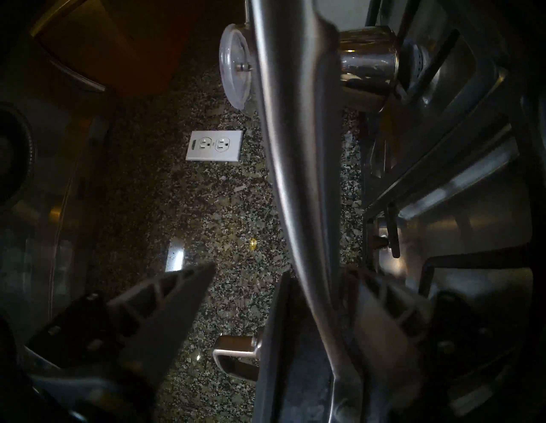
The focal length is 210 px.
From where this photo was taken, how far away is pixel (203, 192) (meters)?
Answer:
around 0.394 meters
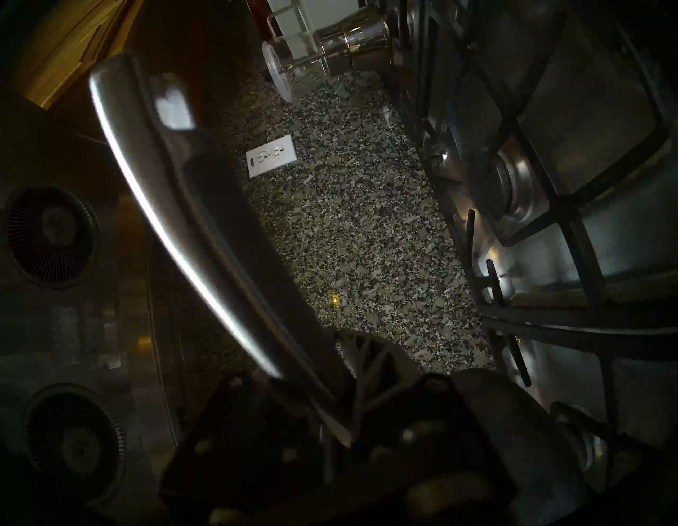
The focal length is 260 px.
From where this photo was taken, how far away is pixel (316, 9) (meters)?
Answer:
around 0.456 meters
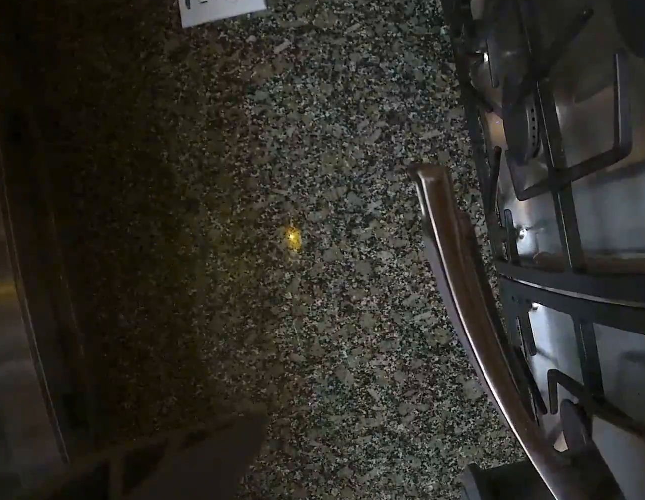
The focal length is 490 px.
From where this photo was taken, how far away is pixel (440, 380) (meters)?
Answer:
around 0.609 meters
